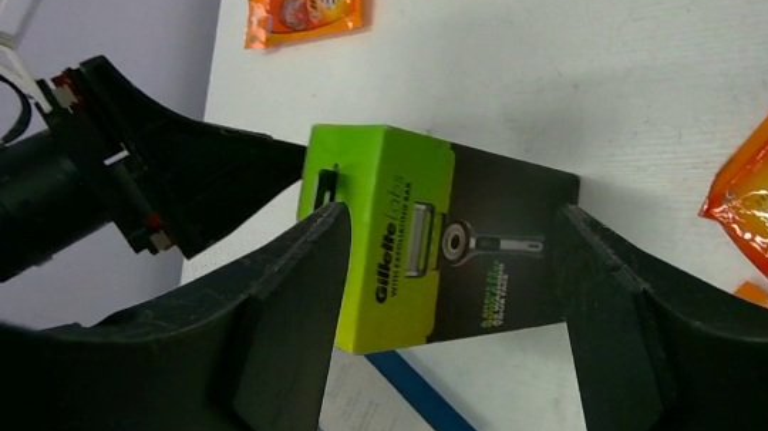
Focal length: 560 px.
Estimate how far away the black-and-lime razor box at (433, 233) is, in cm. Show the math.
Actual size ≈ 9.4 cm
Opposite edges: (419, 343), (446, 141)
Apparent size = √((446 − 419)² + (343 − 141)²) = 204 px
Distance from the camera = focal length × actual size / apparent size = 560 × 9.4 / 204 = 25.8 cm
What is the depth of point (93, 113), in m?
0.250
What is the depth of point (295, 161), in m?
0.305
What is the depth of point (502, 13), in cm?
44.1
